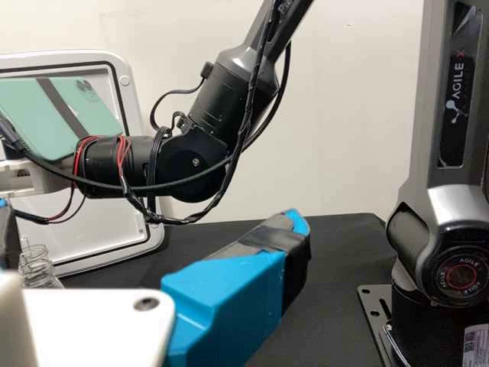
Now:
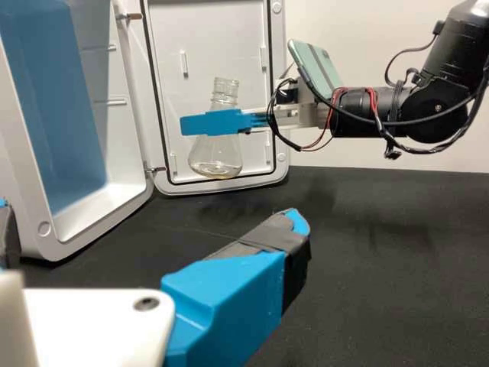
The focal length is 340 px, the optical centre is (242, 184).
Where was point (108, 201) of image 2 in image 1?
out of view
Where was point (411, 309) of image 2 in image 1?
out of view
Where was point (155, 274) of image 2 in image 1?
out of view
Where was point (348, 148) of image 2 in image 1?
[228, 202]
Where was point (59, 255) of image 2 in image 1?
out of view
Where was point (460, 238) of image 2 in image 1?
[311, 295]
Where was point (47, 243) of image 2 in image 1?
out of view
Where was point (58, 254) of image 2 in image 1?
out of view
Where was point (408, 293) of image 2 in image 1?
out of view
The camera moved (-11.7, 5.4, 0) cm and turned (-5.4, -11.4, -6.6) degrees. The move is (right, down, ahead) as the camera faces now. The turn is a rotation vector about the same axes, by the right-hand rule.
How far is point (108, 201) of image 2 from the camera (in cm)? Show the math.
Same point in image 1: out of view, so can't triangulate
Estimated depth ≈ 58.9 cm
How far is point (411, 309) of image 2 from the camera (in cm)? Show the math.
Same point in image 1: out of view, so can't triangulate
Estimated depth ≈ 34.0 cm
